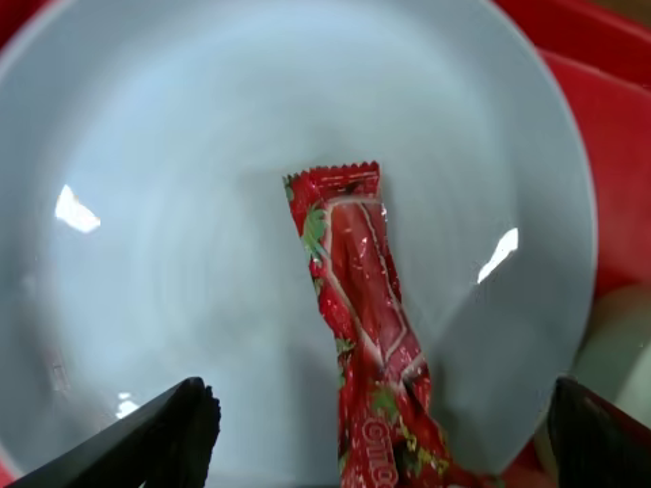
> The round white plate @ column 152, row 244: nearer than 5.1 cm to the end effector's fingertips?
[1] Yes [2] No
2
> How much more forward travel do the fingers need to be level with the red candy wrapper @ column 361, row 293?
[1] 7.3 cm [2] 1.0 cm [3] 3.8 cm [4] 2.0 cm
3
